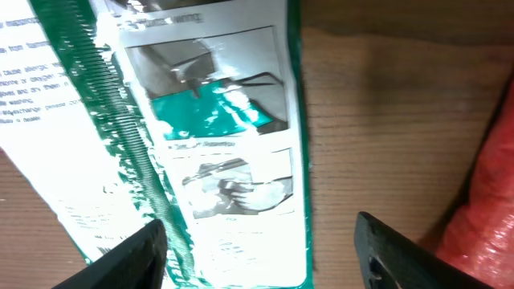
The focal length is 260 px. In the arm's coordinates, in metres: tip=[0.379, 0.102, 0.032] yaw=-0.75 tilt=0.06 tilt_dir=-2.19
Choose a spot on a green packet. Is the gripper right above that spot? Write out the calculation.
Green packet: pixel (181, 67)
Spot straight below the gripper: (254, 190)
Gap right in the picture ≈ -0.025 m
Gap up in the picture ≈ 0.056 m
Picture right, in the arm's axes = (cos(yaw), sin(yaw)) = (cos(-0.75), sin(-0.75)) = (0.732, -0.682)
Picture up, in the arm's axes = (-sin(yaw), cos(yaw)) = (0.682, 0.732)
Move = gap right × picture right + gap up × picture up = -0.025 × (0.732, -0.682) + 0.056 × (0.682, 0.732) = (0.020, 0.058) m
New position = tip + move = (0.379, 0.102) + (0.020, 0.058) = (0.399, 0.160) m
Length of the move = √(0.020² + 0.058²) = 0.061 m
Lined up (within 0.02 m)? 0.061 ≥ 0.02, so no
